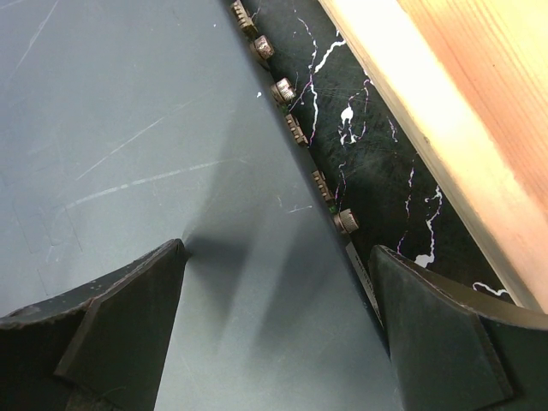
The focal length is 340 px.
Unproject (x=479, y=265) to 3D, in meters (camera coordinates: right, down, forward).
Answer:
(0.092, 0.025, 0.152)

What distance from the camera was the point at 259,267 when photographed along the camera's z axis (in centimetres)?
14.2

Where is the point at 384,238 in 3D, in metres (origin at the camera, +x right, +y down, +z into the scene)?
(0.053, 0.014, 0.165)

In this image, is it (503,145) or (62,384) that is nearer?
(62,384)

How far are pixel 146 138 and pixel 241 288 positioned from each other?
0.272 feet

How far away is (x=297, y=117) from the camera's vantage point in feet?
0.579

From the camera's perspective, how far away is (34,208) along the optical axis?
188mm

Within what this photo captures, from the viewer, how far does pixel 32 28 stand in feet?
0.587

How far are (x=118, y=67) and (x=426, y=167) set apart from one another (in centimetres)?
15.5

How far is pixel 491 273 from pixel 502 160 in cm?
7.0

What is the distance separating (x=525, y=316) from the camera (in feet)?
0.234

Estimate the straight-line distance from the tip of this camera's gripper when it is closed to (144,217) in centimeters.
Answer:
6.5

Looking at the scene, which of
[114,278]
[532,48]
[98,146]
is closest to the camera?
[114,278]

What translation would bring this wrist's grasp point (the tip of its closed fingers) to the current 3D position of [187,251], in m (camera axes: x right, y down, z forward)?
(-0.039, 0.000, 0.004)

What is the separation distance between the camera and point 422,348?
0.307 ft

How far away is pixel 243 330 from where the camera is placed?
0.480ft

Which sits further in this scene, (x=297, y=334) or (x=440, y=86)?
(x=297, y=334)

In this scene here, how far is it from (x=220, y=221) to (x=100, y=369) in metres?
0.076

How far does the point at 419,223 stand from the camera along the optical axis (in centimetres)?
16.0

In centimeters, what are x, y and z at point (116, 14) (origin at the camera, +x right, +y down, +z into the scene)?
(-7.8, -9.4, 16.0)

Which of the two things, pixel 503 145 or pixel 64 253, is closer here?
pixel 503 145

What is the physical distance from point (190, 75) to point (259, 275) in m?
0.093

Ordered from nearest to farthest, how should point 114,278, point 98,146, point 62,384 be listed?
point 62,384 < point 114,278 < point 98,146

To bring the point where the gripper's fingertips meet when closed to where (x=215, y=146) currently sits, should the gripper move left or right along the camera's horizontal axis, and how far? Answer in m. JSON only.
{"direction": "left", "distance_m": 0.025}

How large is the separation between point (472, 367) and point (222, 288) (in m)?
0.103

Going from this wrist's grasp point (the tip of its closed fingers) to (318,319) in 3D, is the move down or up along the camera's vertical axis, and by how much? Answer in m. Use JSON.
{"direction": "down", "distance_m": 0.025}

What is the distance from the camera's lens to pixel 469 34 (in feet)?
0.475
